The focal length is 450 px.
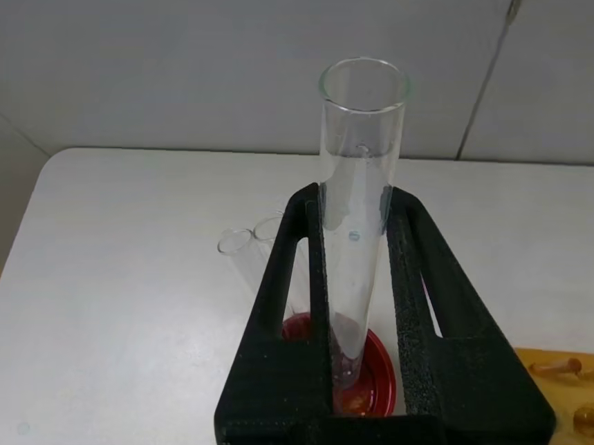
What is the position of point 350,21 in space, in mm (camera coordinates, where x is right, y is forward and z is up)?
(33, 263, 120)

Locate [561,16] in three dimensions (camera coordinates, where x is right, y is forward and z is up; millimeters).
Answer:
(148, 240, 115)

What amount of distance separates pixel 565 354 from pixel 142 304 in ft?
1.058

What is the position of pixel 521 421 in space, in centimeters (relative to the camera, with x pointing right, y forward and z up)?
(3.3, 6.4, -2.9)

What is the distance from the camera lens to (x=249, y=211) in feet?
1.293

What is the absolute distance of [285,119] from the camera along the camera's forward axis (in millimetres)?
367

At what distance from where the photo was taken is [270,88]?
0.331 meters

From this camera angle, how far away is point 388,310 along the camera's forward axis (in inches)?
13.52

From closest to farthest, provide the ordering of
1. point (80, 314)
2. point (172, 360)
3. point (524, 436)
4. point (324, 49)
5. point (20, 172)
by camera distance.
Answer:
point (524, 436) < point (324, 49) < point (172, 360) < point (80, 314) < point (20, 172)

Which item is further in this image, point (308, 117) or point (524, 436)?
point (308, 117)

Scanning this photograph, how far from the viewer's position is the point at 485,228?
359 millimetres

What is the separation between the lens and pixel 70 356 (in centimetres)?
36.6

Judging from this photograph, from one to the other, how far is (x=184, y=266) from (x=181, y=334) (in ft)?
0.185

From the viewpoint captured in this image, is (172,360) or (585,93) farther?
(172,360)

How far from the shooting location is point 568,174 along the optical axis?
0.367 meters

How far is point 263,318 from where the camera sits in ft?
0.288

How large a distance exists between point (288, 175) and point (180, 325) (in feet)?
0.514

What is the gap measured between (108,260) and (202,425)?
16.3cm

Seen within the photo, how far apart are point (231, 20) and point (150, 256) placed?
0.692 ft

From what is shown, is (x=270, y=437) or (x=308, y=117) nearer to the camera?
(x=270, y=437)

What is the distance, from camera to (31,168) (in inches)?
19.93

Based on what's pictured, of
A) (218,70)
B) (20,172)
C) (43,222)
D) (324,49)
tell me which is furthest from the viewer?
(20,172)

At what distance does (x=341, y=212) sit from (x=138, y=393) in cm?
29.8
